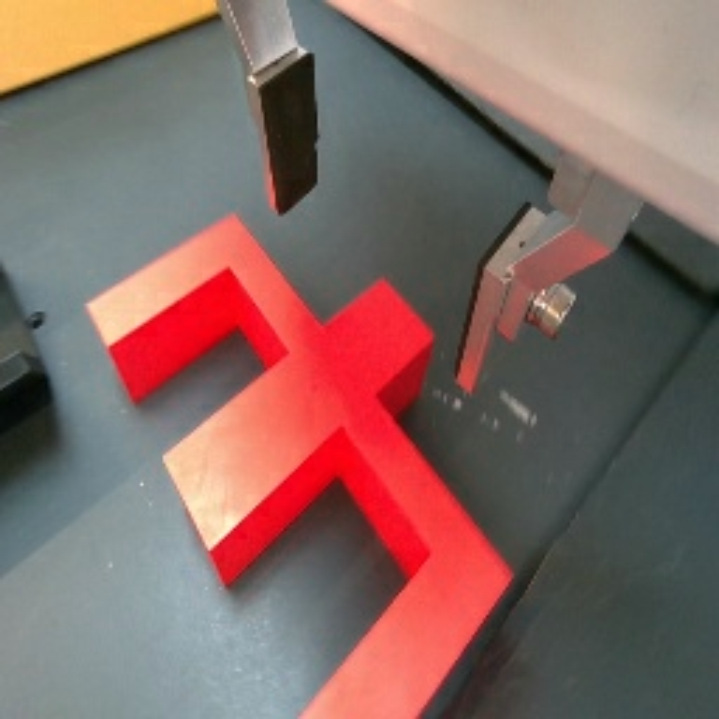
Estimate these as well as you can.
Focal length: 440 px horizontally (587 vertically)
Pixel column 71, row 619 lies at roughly 14.6 cm from the camera.
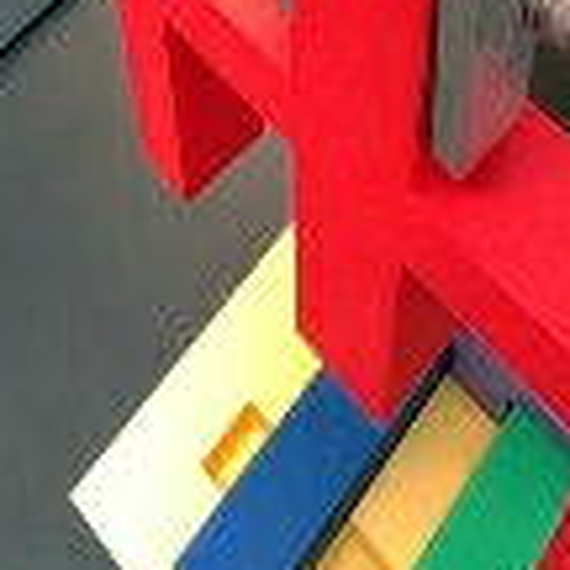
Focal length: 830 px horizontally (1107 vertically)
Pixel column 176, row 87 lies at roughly 20.3 cm from the camera.
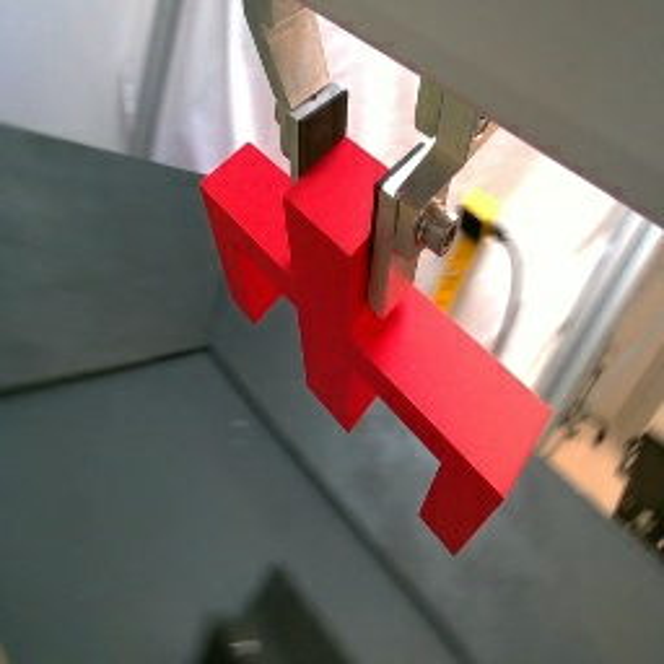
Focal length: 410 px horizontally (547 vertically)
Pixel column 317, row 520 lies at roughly 48.1 cm from the camera.
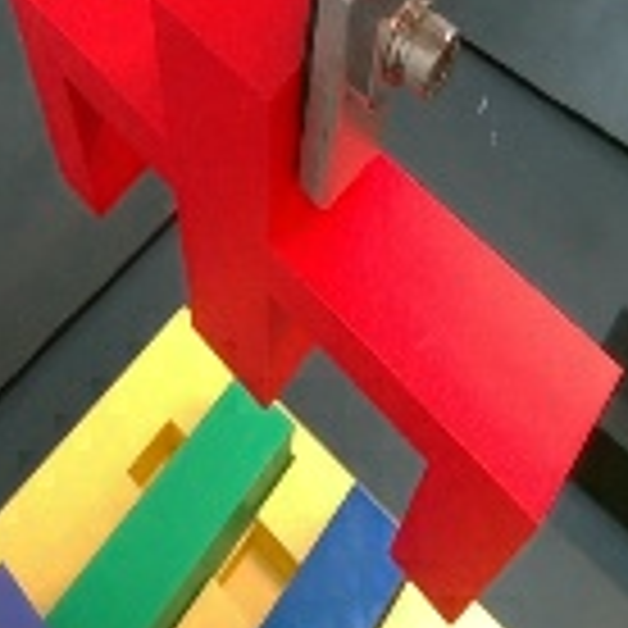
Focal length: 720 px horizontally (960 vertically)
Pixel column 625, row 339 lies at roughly 48.4 cm from the camera.
